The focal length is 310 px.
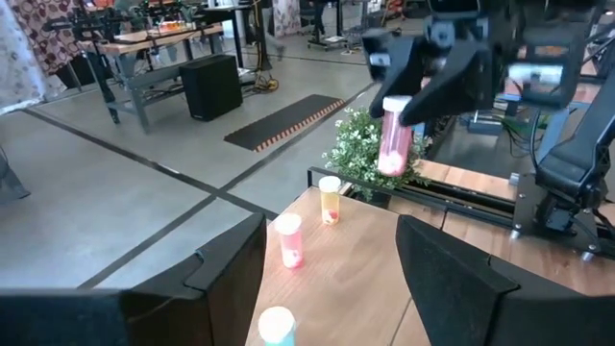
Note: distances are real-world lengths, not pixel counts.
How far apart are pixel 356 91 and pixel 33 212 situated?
127.09 inches

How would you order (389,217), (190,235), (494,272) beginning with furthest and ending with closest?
(190,235)
(389,217)
(494,272)

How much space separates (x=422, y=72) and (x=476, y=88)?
5.1 centimetres

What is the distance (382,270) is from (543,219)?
39.9 cm

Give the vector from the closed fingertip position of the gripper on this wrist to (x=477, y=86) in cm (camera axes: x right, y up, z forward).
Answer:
(11.6, 8.5, 12.2)

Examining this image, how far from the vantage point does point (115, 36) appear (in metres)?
3.093

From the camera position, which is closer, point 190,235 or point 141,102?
point 190,235

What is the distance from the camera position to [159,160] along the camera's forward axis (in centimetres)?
260.0

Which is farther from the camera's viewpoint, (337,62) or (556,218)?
(337,62)

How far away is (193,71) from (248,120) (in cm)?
70.0

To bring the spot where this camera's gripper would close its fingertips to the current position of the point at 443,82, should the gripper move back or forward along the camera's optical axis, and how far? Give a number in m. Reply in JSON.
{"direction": "forward", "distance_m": 0.108}

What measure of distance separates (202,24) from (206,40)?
378mm

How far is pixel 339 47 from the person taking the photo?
5.626m

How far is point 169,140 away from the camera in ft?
9.583

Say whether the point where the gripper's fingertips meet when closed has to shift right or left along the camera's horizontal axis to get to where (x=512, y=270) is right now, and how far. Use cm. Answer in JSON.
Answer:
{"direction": "right", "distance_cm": 3.4}

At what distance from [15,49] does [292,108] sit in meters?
3.312

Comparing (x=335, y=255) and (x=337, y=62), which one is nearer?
(x=335, y=255)

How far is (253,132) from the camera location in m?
2.974

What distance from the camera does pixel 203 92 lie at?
3158 mm

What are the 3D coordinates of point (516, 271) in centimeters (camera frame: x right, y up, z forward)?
(4.5, -2.1, 6.7)

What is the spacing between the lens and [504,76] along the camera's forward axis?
239 mm

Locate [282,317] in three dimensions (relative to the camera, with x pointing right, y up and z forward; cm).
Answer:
(-2.0, -10.7, 23.4)

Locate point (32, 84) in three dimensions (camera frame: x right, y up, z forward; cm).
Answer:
(-341.5, 112.6, 379.3)

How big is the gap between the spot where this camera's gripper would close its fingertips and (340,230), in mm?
297

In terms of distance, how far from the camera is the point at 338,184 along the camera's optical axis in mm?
390

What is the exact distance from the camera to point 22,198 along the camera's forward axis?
2.209 m

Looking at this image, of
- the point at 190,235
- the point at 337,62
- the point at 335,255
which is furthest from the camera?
the point at 337,62
